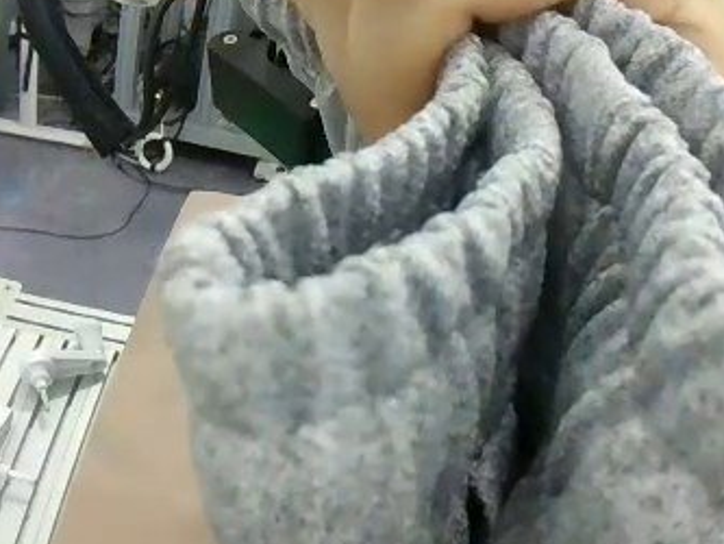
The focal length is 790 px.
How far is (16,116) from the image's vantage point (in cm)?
244.6

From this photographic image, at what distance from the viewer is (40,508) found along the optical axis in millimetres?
664

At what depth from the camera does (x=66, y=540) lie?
49.6cm

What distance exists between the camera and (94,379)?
0.791 metres

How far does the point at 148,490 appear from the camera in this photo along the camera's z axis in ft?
1.793

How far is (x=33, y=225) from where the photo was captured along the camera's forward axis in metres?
2.112

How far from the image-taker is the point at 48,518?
2.155ft

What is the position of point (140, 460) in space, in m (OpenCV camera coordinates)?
(-0.167, 0.140, 0.566)

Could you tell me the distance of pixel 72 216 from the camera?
85.89 inches

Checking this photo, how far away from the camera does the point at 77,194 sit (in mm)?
2267
